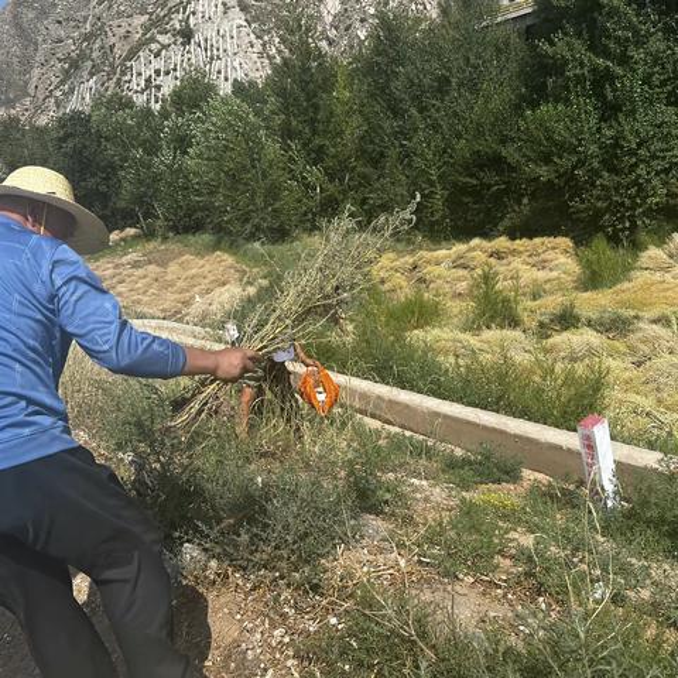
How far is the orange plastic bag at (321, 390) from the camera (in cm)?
433.2
